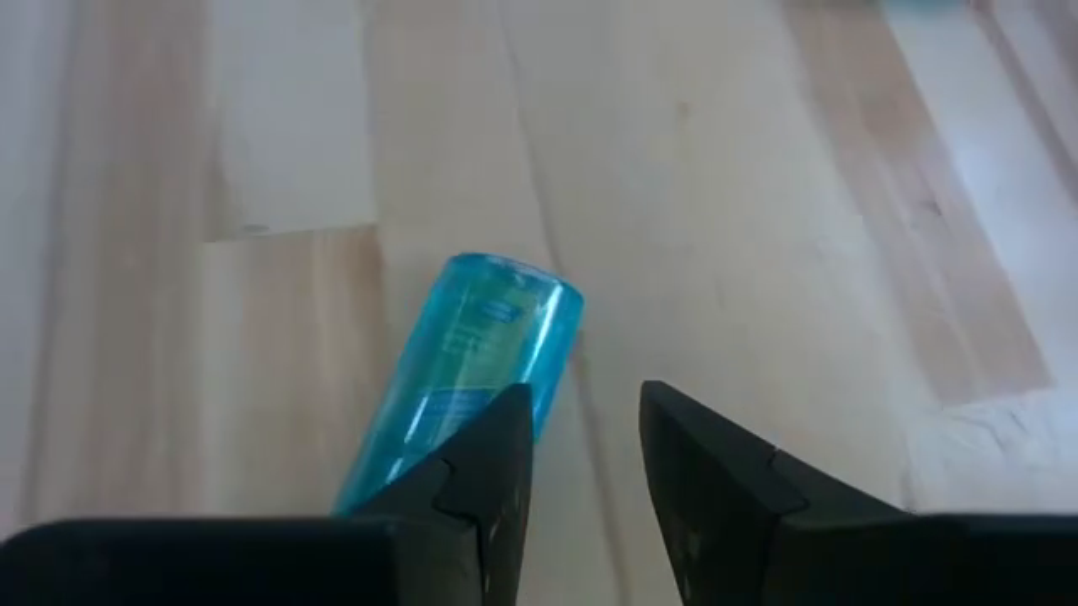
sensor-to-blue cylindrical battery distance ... 118 millimetres
